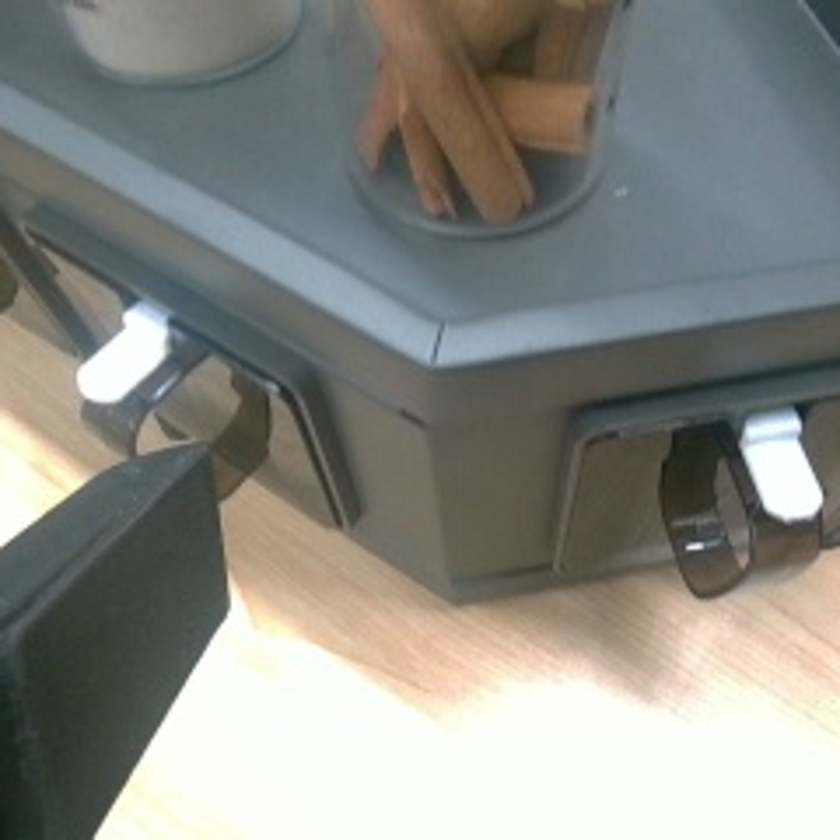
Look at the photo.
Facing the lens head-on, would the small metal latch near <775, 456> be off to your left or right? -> Left
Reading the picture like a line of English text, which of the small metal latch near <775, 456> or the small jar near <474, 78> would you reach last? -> The small metal latch
